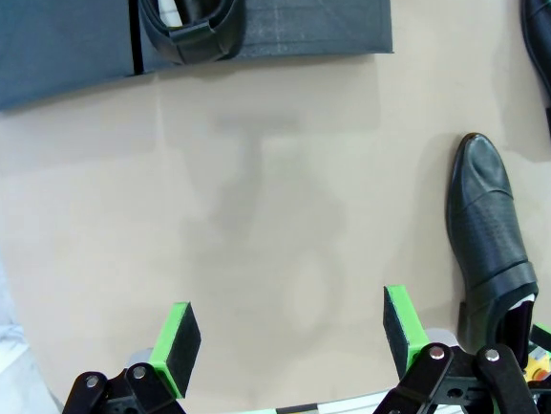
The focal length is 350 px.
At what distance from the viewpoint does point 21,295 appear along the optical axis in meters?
0.348

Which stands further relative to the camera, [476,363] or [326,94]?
[326,94]

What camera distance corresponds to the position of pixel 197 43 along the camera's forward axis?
18.2cm

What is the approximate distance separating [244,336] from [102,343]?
17.6 centimetres

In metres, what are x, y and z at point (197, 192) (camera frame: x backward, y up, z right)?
(-0.340, 0.014, -0.078)

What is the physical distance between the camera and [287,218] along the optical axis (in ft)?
1.139

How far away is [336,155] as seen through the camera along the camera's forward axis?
1.115 feet

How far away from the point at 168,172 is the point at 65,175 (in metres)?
0.122

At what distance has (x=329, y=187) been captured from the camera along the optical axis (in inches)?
13.56

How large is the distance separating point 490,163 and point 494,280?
0.121 meters

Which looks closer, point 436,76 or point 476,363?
point 476,363

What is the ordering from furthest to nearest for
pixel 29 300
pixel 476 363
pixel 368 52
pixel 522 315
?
pixel 29 300 > pixel 522 315 > pixel 368 52 > pixel 476 363

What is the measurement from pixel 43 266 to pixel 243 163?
10.60 inches

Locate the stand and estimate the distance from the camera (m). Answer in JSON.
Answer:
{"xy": [303, 10], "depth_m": 0.250}

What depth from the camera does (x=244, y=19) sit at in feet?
0.820

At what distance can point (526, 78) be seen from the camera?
0.334m

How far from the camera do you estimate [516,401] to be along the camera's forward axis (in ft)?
0.211

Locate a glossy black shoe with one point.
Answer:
(202, 19)

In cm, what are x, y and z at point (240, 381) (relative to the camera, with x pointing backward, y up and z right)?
(-37.5, -20.7, -4.3)
